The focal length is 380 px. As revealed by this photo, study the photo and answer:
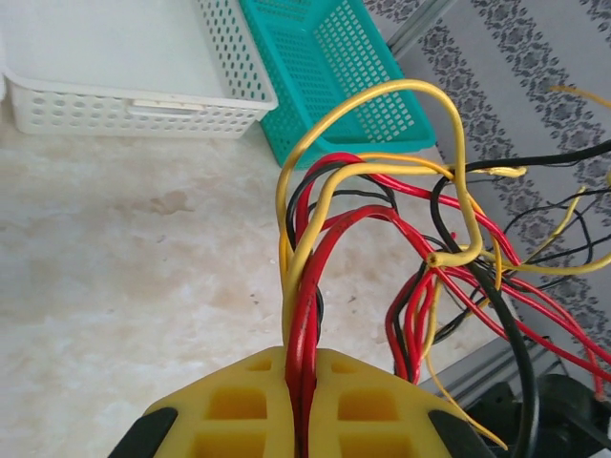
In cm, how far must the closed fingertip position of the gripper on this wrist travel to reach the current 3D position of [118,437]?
26.9

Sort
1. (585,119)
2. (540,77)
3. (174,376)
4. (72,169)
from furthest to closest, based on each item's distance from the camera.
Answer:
(540,77) > (585,119) > (72,169) > (174,376)

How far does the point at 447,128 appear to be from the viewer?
0.840 meters

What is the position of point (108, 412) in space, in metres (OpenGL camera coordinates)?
(-0.149, -0.141, -0.290)

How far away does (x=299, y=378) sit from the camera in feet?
0.242

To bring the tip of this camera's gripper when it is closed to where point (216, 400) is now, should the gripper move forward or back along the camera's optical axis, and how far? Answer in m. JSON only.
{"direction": "back", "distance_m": 0.024}

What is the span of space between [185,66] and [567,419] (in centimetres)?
60.4

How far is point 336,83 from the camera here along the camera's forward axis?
65.1cm

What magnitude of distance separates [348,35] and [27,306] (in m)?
0.597

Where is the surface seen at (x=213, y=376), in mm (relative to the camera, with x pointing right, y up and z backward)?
(-17, -29, -76)

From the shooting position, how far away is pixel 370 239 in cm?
54.9

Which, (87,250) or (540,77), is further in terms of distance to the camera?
(540,77)

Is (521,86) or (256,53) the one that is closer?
(256,53)

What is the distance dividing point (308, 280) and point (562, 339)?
81.6 cm

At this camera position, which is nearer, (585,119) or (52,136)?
(52,136)

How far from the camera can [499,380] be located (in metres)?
0.584

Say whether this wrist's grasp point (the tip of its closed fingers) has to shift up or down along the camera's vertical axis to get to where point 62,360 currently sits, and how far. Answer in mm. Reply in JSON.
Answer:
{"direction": "down", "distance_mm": 65}

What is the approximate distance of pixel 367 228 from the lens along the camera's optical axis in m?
0.555

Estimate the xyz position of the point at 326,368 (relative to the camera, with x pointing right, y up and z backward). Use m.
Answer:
(0.006, -0.029, -0.080)

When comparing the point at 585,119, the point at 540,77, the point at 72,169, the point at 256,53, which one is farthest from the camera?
the point at 540,77

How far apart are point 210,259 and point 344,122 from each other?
353mm

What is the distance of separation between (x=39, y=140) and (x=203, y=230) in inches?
6.78

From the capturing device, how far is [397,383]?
0.074 meters

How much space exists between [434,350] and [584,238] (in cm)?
38.0

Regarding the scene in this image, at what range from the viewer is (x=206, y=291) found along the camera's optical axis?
0.377m

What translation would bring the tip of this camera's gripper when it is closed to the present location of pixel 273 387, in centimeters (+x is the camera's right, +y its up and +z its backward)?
(-0.6, 0.4, 2.2)

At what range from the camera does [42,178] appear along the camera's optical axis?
33.4cm
